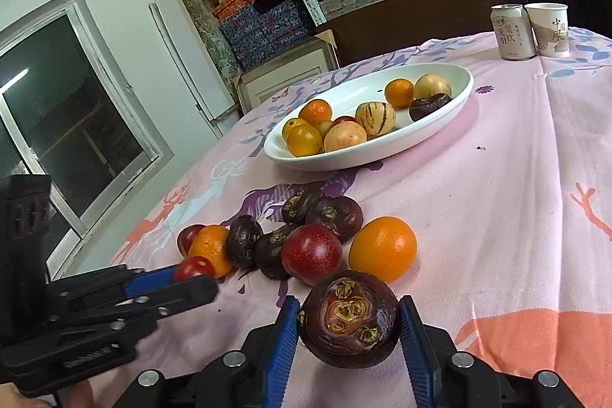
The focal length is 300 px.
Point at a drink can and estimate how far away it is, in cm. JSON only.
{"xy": [512, 25], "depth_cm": 31.4}
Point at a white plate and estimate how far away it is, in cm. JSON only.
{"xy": [349, 95], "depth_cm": 41.6}
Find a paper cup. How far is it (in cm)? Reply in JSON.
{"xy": [546, 17], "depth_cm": 27.1}
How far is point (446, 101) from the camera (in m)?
0.250
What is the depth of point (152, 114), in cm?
112.6
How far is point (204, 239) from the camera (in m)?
0.219
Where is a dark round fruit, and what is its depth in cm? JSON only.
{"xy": [349, 323], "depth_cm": 10.5}
